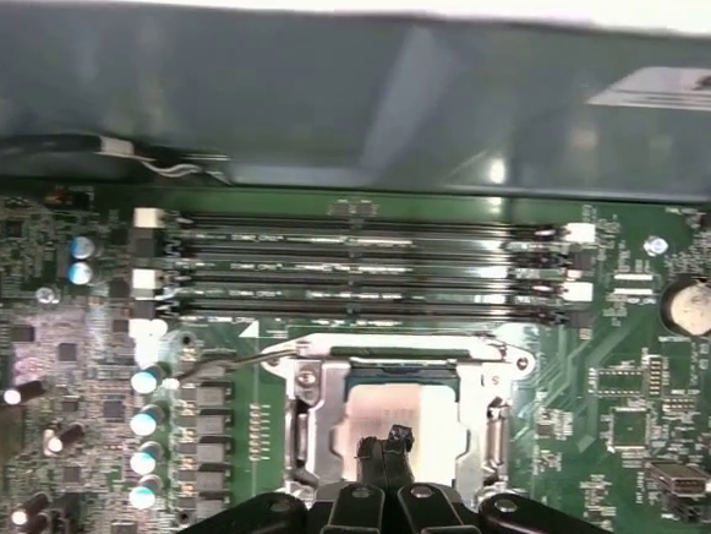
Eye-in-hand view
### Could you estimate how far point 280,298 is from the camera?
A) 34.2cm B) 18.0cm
B

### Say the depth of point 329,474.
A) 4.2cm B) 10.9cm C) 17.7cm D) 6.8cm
C

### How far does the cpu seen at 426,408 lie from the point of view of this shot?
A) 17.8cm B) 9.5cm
A

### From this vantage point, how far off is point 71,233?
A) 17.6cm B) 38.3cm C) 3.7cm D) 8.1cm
A

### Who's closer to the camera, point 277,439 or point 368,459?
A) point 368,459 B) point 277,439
A

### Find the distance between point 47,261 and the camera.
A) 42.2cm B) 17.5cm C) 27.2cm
B

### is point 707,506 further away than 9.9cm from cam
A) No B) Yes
B

